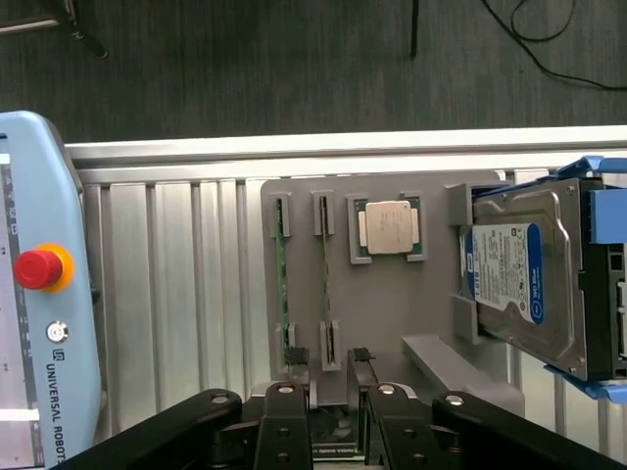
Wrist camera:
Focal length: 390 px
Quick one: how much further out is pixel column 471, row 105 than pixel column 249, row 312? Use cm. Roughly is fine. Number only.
84

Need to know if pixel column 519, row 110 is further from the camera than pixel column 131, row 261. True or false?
true

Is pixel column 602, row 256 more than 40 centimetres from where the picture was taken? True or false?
false

